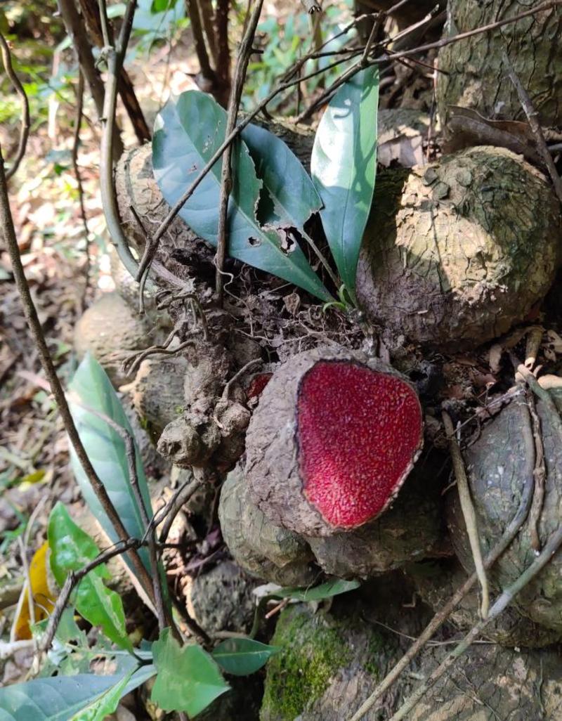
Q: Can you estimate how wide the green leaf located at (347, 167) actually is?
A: 46 mm wide.
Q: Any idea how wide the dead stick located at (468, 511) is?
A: I'd put it at 7 mm.
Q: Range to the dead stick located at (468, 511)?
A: I'd estimate 534 mm.
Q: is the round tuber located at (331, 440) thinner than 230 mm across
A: Yes.
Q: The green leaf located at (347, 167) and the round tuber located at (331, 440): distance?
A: Somewhere around 202 mm.
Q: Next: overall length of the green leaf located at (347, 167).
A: around 151 mm
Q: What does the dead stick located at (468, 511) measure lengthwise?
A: I'd put the dead stick located at (468, 511) at 135 mm.
